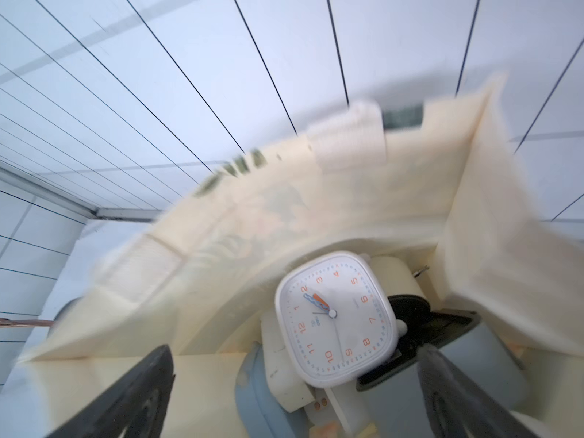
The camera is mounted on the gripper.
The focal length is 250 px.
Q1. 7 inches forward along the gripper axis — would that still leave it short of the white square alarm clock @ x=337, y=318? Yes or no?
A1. No

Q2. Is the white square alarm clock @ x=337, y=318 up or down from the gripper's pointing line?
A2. Down

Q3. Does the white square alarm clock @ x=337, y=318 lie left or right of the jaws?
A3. right

